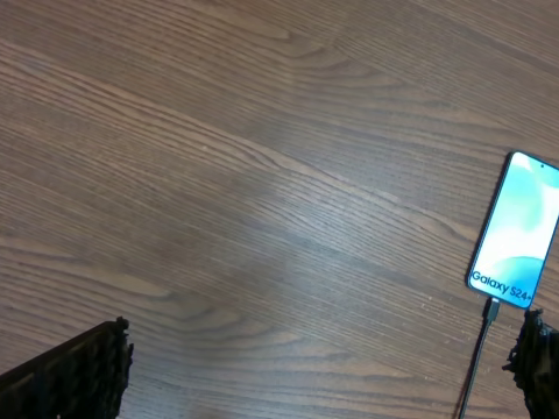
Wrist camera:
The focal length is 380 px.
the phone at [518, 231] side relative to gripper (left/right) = right
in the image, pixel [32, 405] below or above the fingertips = below
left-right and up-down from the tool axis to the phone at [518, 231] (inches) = right: 9 / down: 5
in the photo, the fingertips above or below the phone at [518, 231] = below
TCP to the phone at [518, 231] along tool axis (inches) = 11
